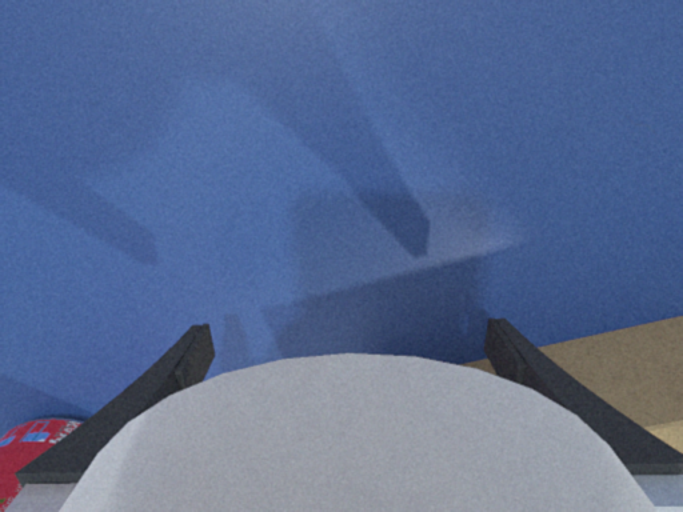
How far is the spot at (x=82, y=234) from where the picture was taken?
12.3 cm

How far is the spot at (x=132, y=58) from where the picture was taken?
10.1 cm

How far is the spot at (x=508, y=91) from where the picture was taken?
10.5 cm

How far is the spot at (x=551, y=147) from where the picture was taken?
11.1 cm

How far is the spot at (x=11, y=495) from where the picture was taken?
12.6 cm

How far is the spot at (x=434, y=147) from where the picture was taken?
11.1 cm

